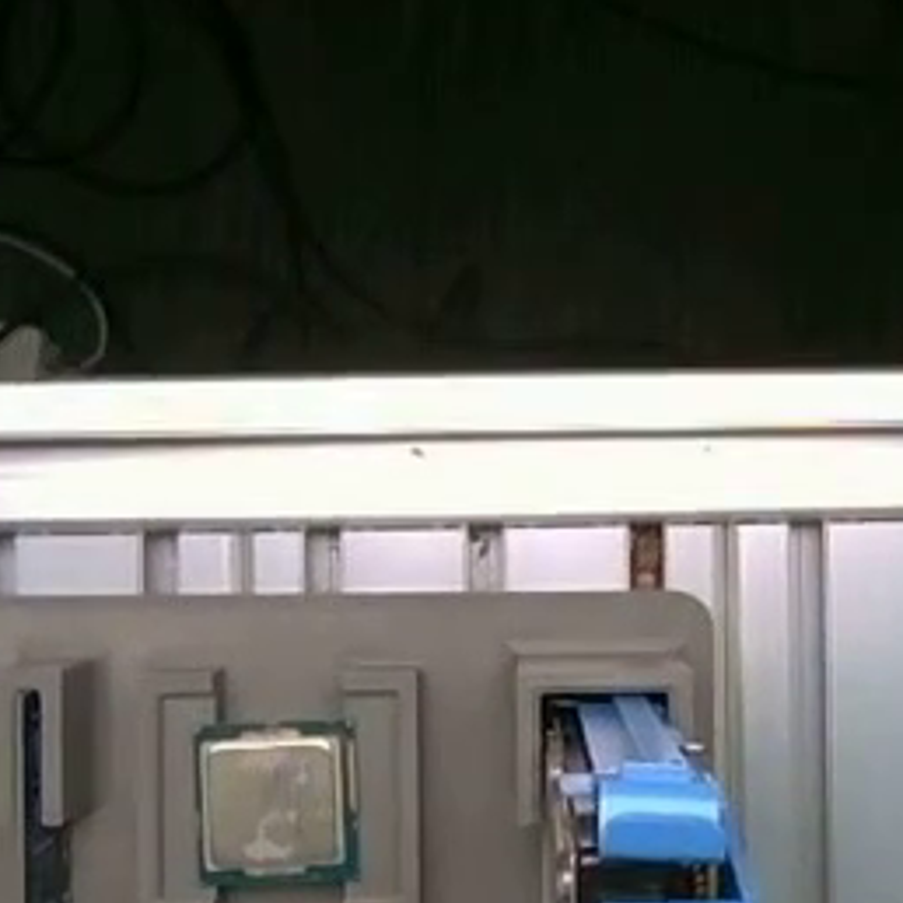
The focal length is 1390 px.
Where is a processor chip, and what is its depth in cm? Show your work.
Location: (274, 782)
Edge pixels: (276, 726), (276, 880)
Size in the image = 880 - 726 = 154 px
True size ~ 3.6 cm
Depth = focal length * true size / size in the image = 1390 * 3.6 / 154 = 32.5 cm
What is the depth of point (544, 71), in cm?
118.0
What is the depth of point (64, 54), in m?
1.173
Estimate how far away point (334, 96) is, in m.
1.175
